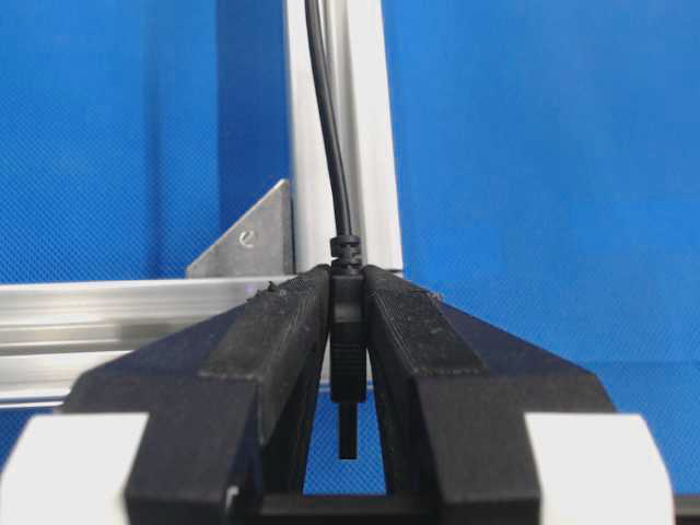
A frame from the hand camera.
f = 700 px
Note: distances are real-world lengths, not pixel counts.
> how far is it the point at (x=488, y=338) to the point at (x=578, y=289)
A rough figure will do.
roughly 0.15 m
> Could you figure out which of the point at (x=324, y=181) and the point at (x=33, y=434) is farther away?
the point at (x=324, y=181)
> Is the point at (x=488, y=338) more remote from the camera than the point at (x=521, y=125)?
no
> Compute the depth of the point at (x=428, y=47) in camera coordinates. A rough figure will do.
roughly 0.26 m
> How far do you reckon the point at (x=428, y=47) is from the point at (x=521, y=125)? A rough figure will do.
roughly 0.04 m
